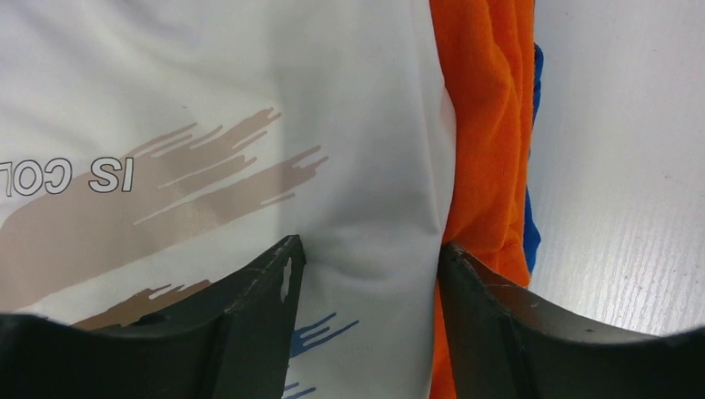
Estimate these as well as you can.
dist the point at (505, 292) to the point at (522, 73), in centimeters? They're about 8.8 cm apart.
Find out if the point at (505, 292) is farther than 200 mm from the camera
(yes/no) No
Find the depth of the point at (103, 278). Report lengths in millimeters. Maybe 155 mm.
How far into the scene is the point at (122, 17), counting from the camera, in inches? Close to 5.5 in.
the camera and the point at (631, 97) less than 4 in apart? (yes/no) No
